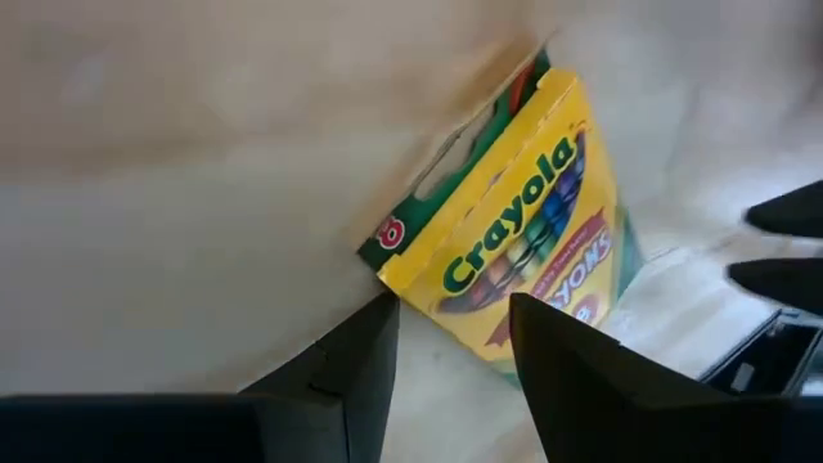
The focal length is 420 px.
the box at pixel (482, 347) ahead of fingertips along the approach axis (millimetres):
6
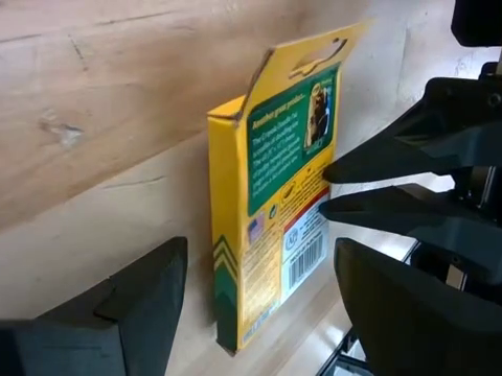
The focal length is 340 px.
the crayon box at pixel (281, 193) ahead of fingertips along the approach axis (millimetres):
14
